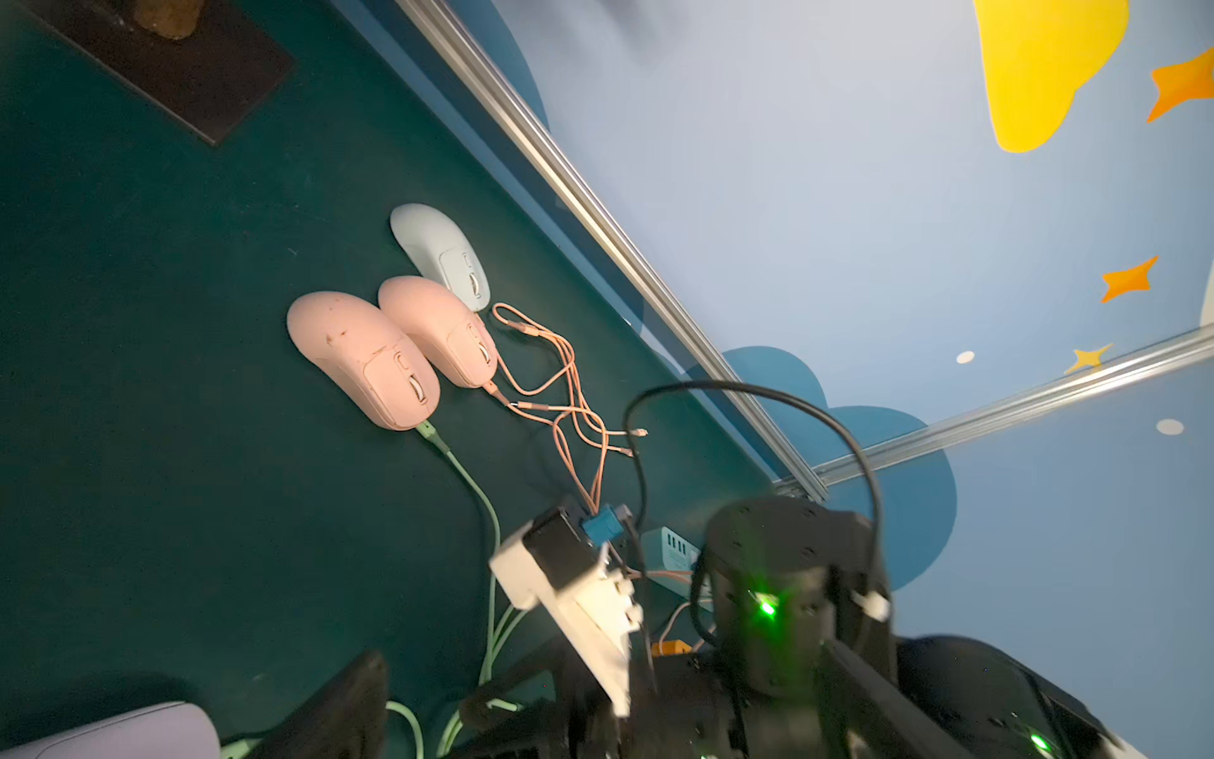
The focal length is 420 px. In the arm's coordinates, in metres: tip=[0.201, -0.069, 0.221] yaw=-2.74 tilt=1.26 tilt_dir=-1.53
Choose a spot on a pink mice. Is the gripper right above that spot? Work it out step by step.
Pink mice: pixel (365, 362)
Going straight down, the gripper lands at: (275, 699)
Error right in the picture ≈ -0.026 m, ignoring height (the point only appears right of the landing spot because of the viewpoint)
Error up in the picture ≈ 0.171 m
Picture right, in the arm's axes = (cos(yaw), sin(yaw)) = (cos(-2.74), sin(-2.74)) = (-0.920, -0.391)
Picture up, in the arm's axes = (-sin(yaw), cos(yaw)) = (0.391, -0.920)
Move = error right × picture right + error up × picture up = -0.026 × (-0.920, -0.391) + 0.171 × (0.391, -0.920) = (0.091, -0.147) m
Goal = tip + move = (0.201, -0.069) + (0.091, -0.147) = (0.292, -0.216) m
Distance to move = √(0.091² + (-0.147)²) = 0.173 m
Lined up (within 0.02 m)? 0.173 ≥ 0.02, so no
